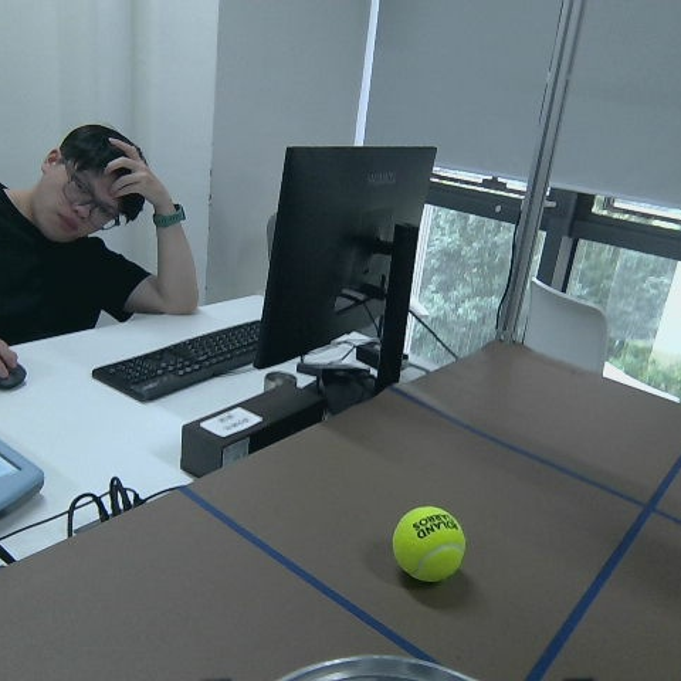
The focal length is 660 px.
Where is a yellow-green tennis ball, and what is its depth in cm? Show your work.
Location: (427, 542)
Edges: (429, 507), (429, 580)
Apparent span = 580 − 507 = 73 px
Actual span ≈ 7.4 cm
Depth = focal length × actual span / apparent span = 660 × 7.4 / 73 = 66.9 cm
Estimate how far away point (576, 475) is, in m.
0.96
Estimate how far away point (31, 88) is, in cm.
221.0
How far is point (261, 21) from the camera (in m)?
2.22
